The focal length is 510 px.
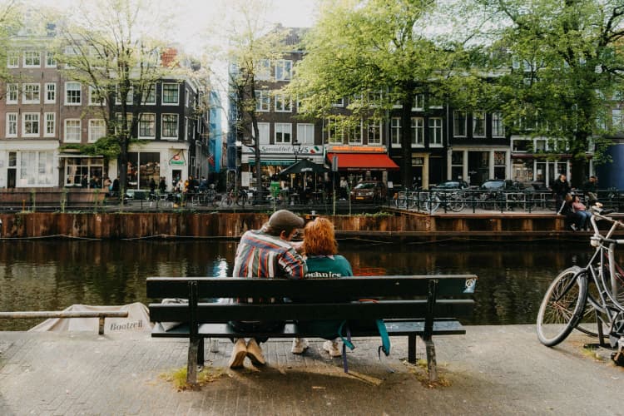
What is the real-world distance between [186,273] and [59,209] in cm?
1225

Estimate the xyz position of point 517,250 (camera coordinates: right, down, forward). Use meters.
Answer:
(7.78, 1.62, 19.36)

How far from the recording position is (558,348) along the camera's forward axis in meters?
4.96

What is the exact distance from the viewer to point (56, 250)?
750 inches

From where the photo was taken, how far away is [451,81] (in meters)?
26.3

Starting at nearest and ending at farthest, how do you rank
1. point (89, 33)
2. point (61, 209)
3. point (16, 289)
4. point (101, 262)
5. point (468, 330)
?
point (468, 330)
point (16, 289)
point (101, 262)
point (61, 209)
point (89, 33)

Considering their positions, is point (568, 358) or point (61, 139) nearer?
point (568, 358)

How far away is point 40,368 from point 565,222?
2132cm

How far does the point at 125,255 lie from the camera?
58.3 feet

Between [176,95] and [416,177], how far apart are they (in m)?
21.3

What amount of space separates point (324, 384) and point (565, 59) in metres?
24.7

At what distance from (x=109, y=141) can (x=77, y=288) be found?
29.2m

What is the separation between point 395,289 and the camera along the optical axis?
389 cm

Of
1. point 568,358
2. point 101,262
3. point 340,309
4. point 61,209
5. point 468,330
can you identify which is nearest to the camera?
point 340,309

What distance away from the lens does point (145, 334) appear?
5.69 metres

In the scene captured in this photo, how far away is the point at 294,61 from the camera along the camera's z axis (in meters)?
43.9

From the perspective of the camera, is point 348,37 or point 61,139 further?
point 61,139

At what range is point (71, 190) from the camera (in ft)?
80.1

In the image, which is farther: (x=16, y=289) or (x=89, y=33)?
(x=89, y=33)

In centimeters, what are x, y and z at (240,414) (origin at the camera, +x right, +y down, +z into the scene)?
(-47, 138, 342)

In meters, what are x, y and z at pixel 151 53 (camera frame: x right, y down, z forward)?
(-10.59, -10.21, 33.91)

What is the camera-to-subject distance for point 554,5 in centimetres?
2383

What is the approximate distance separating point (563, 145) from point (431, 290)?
24568 mm
